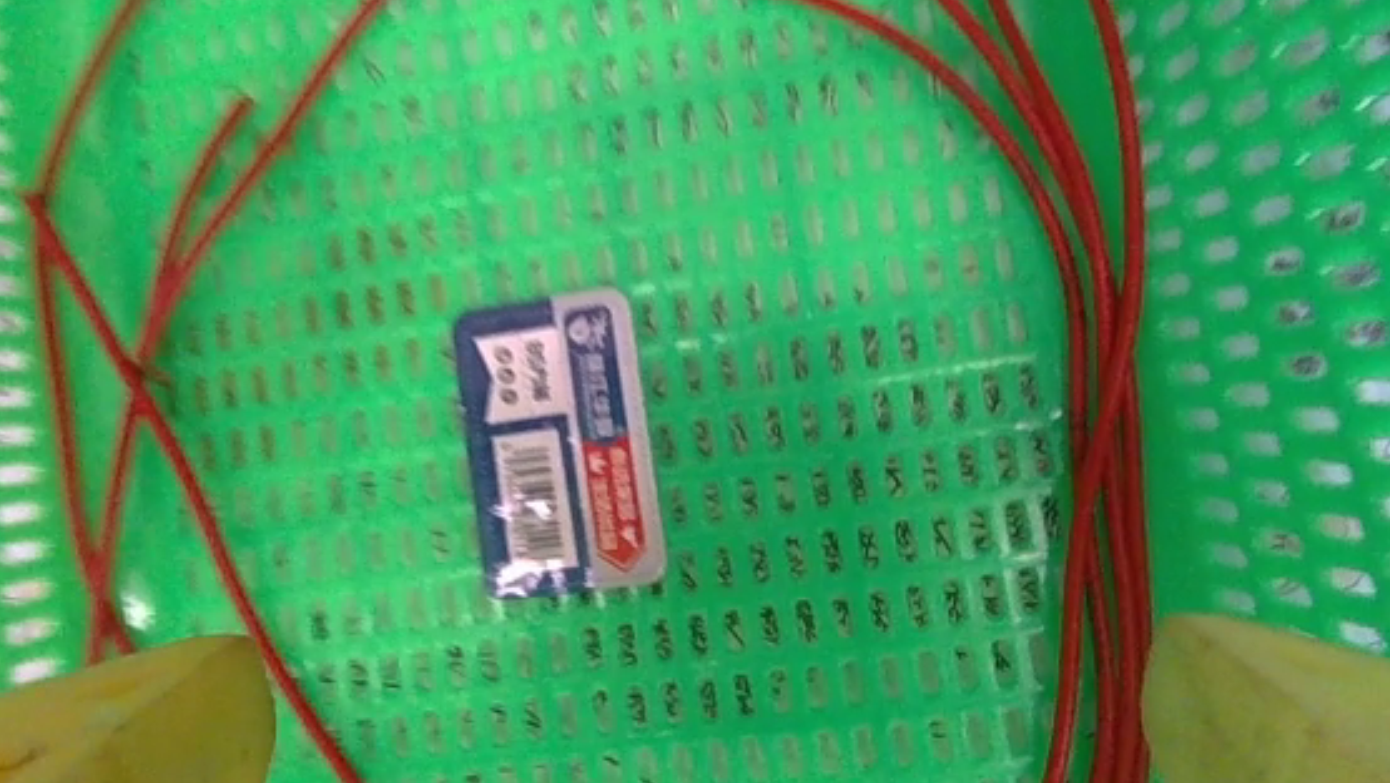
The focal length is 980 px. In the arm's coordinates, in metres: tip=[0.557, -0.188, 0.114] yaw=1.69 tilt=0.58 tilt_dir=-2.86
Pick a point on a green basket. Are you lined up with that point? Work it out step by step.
Green basket: pixel (796, 729)
Going straight down, the gripper lands at: (752, 559)
Gap right in the image ≈ 0.007 m
Gap up in the image ≈ -0.031 m
Image right, in the arm's axes = (cos(yaw), sin(yaw)) = (cos(1.69), sin(1.69)) = (-0.119, 0.993)
Image up, in the arm's axes = (-sin(yaw), cos(yaw)) = (-0.993, -0.119)
Move = gap right × image right + gap up × image up = 0.007 × (-0.119, 0.993) + (-0.031) × (-0.993, -0.119) = (0.030, 0.011) m
Goal = tip + move = (0.557, -0.188) + (0.030, 0.011) = (0.587, -0.177) m
Distance to move = √(0.030² + 0.011²) = 0.032 m
Lined up (within 0.02 m)? 0.032 ≥ 0.02, so no
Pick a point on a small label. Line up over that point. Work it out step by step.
Small label: pixel (553, 397)
Going straight down, the gripper lands at: (752, 559)
Gap right in the image ≈ -0.037 m
Gap up in the image ≈ 0.030 m
Image right, in the arm's axes = (cos(yaw), sin(yaw)) = (cos(1.69), sin(1.69)) = (-0.119, 0.993)
Image up, in the arm's axes = (-sin(yaw), cos(yaw)) = (-0.993, -0.119)
Move = gap right × image right + gap up × image up = -0.037 × (-0.119, 0.993) + 0.030 × (-0.993, -0.119) = (-0.025, -0.040) m
Goal = tip + move = (0.557, -0.188) + (-0.025, -0.040) = (0.532, -0.228) m
Distance to move = √((-0.025)² + (-0.040)²) = 0.047 m
Lined up already (within 0.02 m)? 0.047 ≥ 0.02, so no
